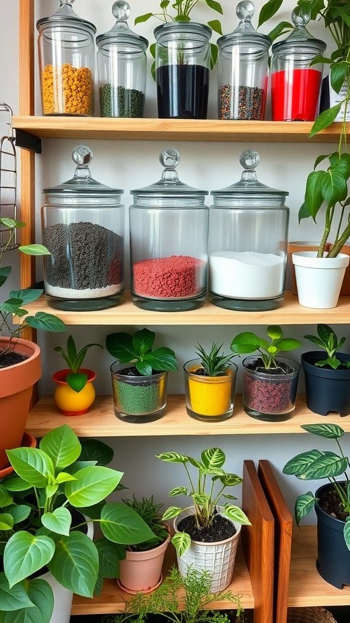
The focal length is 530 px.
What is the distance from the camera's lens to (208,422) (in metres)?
1.29

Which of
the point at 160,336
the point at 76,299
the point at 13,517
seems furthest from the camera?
the point at 160,336

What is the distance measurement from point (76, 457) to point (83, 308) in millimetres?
327

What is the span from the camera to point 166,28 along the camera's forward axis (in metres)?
1.15

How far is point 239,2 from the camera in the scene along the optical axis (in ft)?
4.21

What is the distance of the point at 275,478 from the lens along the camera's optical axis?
4.61ft

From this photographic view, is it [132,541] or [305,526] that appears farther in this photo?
[305,526]

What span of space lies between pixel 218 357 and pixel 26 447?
0.49 meters

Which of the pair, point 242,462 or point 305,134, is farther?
point 242,462

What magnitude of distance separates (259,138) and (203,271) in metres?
0.36

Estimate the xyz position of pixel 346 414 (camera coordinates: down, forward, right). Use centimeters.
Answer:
(26, 133, 43)

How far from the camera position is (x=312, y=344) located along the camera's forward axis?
150cm

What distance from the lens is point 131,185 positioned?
4.53ft

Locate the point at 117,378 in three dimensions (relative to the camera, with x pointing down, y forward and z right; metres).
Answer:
(0.16, 1.26, -0.14)

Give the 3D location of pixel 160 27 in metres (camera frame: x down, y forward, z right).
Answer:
(-0.61, 1.15, -0.03)

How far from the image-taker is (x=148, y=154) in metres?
1.37

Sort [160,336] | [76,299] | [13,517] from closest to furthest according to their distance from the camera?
1. [13,517]
2. [76,299]
3. [160,336]

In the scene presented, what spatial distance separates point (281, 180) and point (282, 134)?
0.24 m

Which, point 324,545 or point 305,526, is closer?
point 324,545

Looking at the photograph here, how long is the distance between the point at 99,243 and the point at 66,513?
0.56 m

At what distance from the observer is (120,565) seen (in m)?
1.25

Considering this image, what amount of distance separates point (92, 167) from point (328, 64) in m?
0.64

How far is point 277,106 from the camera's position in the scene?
1205mm
